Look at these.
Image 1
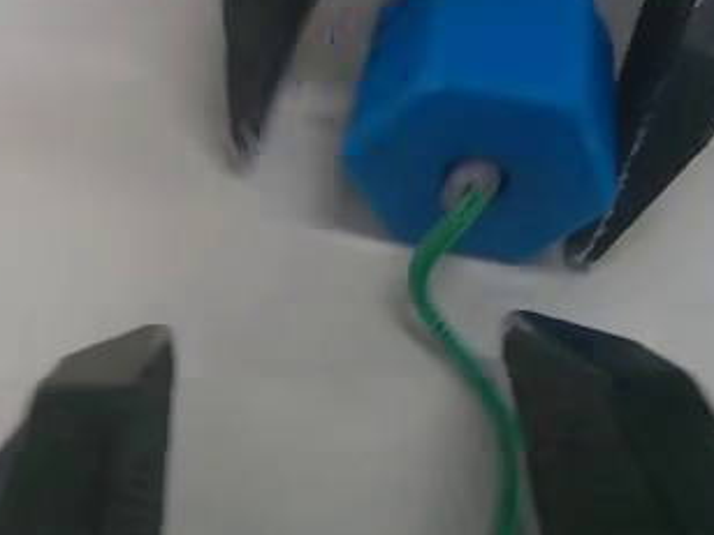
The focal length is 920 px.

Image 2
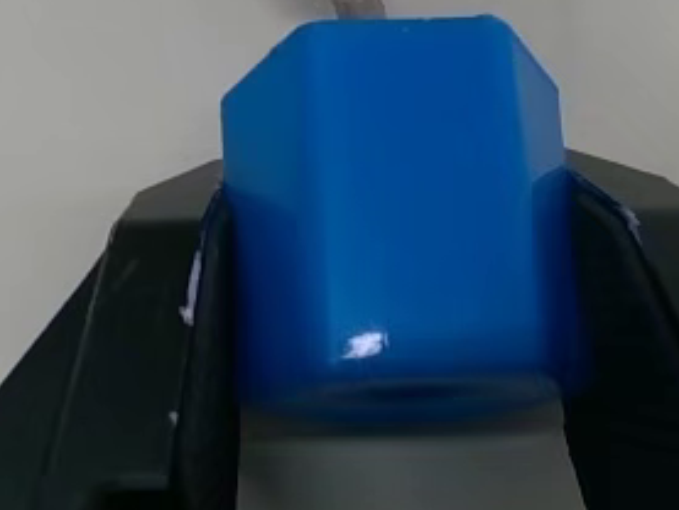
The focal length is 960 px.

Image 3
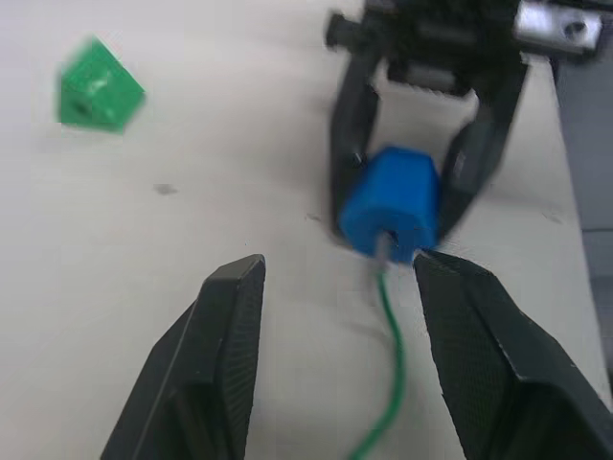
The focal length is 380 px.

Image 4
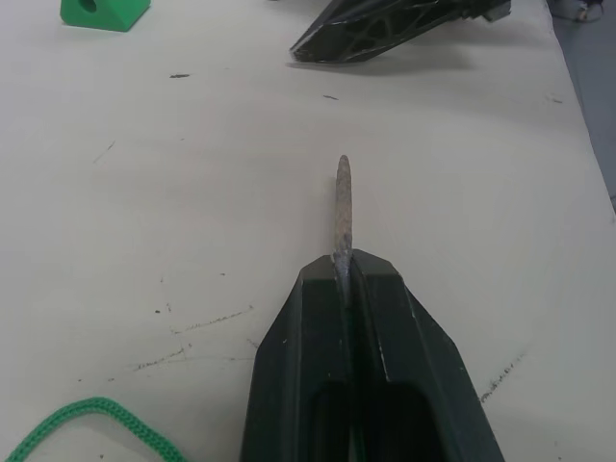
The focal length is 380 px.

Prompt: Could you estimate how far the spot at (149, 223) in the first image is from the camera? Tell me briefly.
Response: The spot at (149, 223) in the first image sits about 5 in away.

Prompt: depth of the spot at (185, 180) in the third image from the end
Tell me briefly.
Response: It's roughly 3 in from the lens.

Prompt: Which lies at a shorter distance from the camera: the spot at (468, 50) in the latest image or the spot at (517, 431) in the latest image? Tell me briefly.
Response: The spot at (517, 431) in the latest image is nearer.

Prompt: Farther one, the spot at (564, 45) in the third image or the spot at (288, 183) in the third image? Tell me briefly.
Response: The spot at (288, 183) in the third image lies farther out.

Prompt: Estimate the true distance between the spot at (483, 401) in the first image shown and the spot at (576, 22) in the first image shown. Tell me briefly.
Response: Around 2 in, point to point.

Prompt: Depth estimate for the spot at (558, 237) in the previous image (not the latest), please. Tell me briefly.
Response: Somewhere near 6 in.

